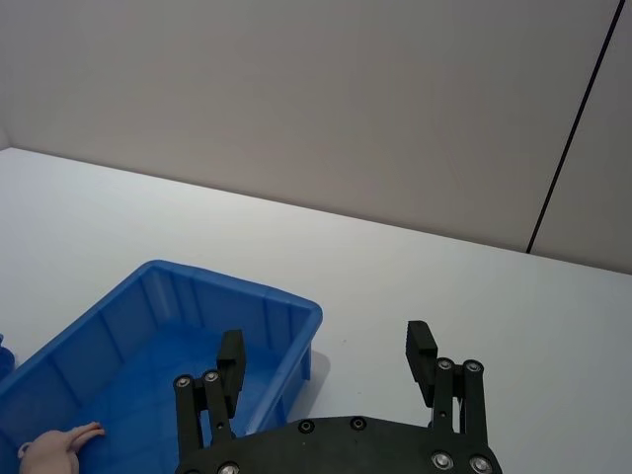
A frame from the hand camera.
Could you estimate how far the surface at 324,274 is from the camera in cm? The surface at 324,274 has a depth from the camera of 46.0 centimetres.
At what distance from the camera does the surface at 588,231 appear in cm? The image puts the surface at 588,231 at a depth of 48.4 centimetres.
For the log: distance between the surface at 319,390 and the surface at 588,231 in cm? As the crow flies, the surface at 319,390 to the surface at 588,231 is 39.6 centimetres.
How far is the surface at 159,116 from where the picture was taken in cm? The z-distance from the camera to the surface at 159,116 is 61.9 centimetres.
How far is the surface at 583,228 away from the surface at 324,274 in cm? As the crow flies, the surface at 583,228 to the surface at 324,274 is 33.2 centimetres.
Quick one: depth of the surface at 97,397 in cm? The camera sees the surface at 97,397 at a depth of 31.5 centimetres.
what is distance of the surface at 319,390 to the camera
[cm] The surface at 319,390 lies at roughly 33.1 centimetres from the camera.
